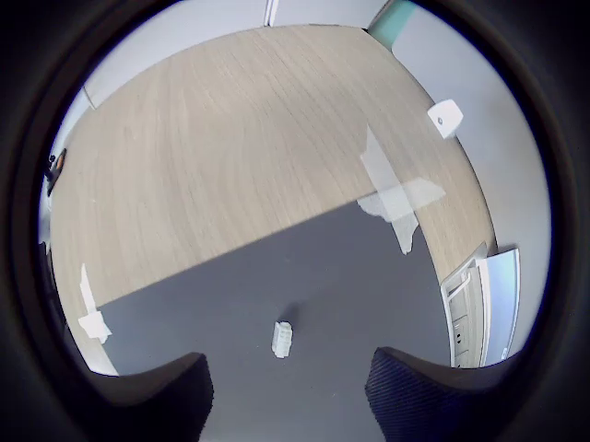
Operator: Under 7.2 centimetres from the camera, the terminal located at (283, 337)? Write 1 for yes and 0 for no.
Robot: 0
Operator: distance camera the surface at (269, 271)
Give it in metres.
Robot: Approximately 0.209 metres
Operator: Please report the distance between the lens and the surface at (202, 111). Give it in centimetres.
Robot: Approximately 22.9 centimetres
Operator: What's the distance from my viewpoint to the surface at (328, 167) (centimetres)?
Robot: Approximately 23.3 centimetres
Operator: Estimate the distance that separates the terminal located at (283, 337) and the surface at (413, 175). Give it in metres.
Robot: Approximately 0.202 metres
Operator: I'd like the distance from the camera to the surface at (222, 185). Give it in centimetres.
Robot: Approximately 21.8 centimetres
